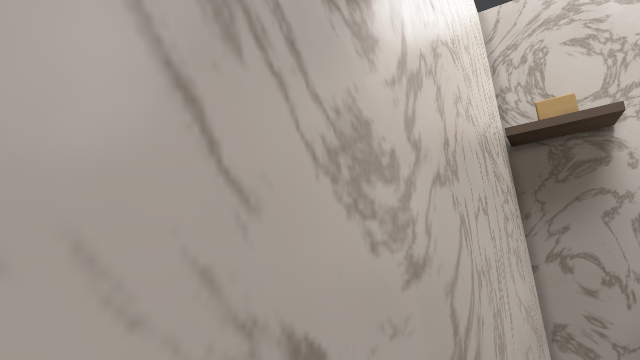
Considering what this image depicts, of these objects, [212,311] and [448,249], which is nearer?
[212,311]

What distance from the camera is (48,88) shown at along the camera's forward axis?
0.307 feet

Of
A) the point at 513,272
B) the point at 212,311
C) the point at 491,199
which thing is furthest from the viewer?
the point at 513,272

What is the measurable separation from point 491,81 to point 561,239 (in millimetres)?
684

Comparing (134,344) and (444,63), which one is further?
(444,63)

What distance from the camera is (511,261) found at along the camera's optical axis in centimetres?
99.2

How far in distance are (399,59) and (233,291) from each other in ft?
1.025

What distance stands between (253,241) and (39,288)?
0.071 m

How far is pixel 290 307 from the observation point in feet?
0.524

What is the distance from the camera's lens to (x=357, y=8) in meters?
0.308

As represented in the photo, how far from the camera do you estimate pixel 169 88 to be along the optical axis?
126mm

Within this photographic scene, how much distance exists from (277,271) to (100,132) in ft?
0.259

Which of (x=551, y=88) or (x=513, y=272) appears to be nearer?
(x=513, y=272)

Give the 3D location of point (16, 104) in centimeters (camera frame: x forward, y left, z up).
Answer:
(8.7, 6.1, 1.5)

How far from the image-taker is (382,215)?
0.269 metres

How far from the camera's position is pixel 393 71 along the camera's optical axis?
1.197 feet

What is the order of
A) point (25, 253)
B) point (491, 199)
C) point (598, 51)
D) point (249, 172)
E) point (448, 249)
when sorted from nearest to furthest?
point (25, 253)
point (249, 172)
point (448, 249)
point (491, 199)
point (598, 51)

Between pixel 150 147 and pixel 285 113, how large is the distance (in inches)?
3.08

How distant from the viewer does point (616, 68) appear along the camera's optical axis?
163.8 centimetres

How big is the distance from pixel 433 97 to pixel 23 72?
1.540 feet

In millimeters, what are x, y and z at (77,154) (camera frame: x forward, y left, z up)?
(97, 54, 6)

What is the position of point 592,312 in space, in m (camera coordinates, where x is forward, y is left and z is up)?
(1.615, -1.016, -0.494)

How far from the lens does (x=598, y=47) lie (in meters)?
1.670
